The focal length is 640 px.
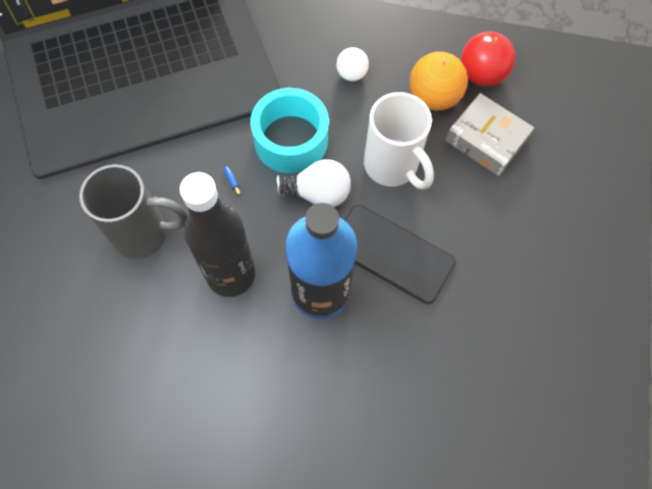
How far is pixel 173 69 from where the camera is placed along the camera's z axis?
0.86 m

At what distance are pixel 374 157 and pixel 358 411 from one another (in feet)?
0.98

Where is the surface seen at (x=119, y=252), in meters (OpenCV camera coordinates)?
(-0.249, 0.009, 0.769)

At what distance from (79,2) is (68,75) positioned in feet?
0.35

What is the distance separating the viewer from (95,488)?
2.235 feet

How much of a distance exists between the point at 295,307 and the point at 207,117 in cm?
28.1

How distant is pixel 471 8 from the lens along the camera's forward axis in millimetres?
1693

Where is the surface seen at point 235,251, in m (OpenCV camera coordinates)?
(-0.091, 0.007, 0.646)

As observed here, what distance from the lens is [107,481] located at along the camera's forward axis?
0.68m

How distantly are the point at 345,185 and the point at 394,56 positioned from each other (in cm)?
24.1

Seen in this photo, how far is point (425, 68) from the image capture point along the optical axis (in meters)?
0.81

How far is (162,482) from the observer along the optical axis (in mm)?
685

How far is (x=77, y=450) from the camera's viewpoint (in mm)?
695

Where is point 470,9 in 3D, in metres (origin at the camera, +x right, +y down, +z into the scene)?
(0.382, -0.623, 1.692)

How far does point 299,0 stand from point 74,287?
0.51m

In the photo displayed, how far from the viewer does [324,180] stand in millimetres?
756

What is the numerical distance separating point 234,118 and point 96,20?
25.4cm

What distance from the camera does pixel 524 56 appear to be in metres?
0.90
